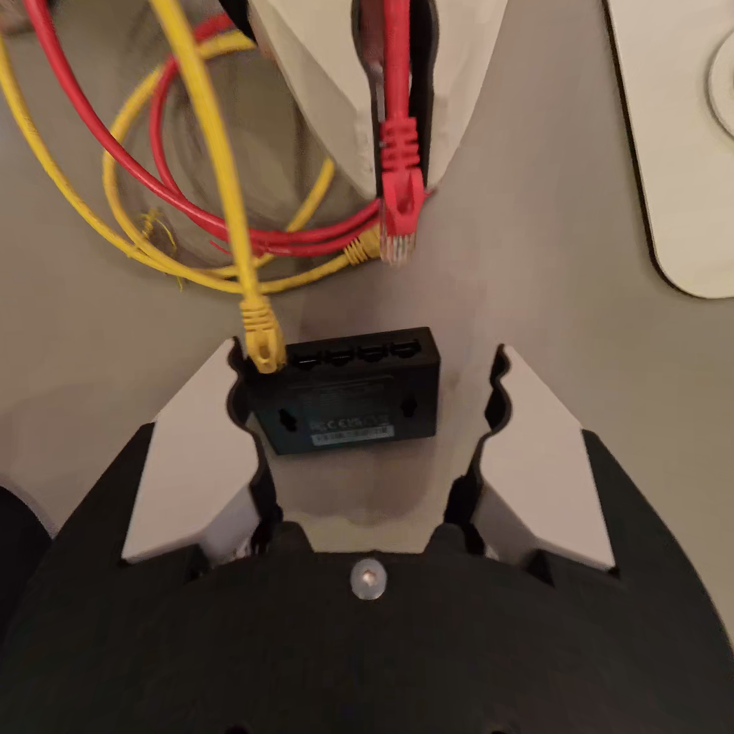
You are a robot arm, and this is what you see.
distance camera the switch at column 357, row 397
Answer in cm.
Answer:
Approximately 13.1cm.
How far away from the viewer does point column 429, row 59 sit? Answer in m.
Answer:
0.075m or so.
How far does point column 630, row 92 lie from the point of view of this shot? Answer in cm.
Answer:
Close to 17.8cm.
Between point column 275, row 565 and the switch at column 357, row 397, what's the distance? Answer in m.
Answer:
Best guess: 0.083m.
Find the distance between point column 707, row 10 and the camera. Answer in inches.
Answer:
7.1in, roughly.
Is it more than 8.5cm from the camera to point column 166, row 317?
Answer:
Yes.
